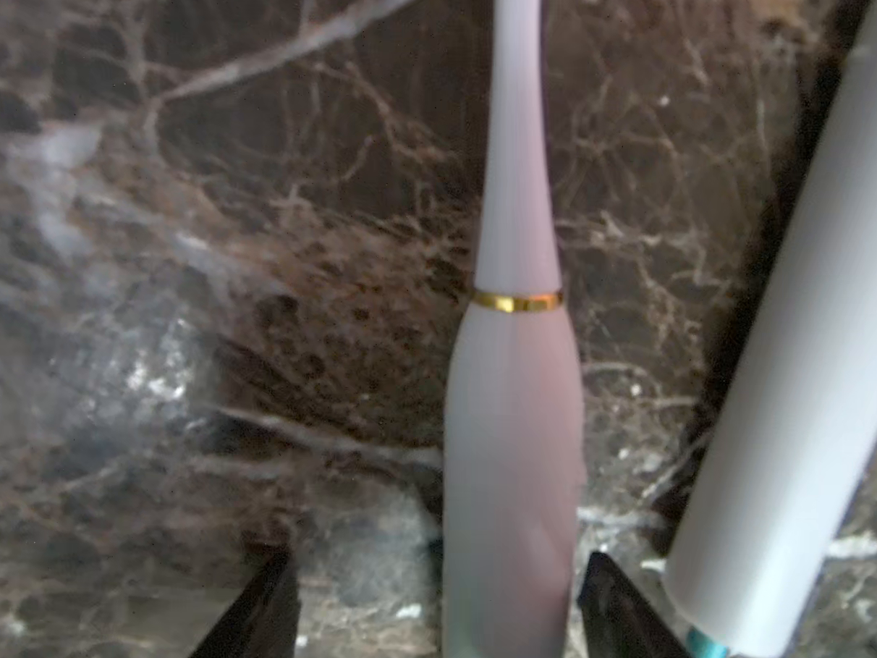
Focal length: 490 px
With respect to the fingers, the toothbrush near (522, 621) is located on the right.
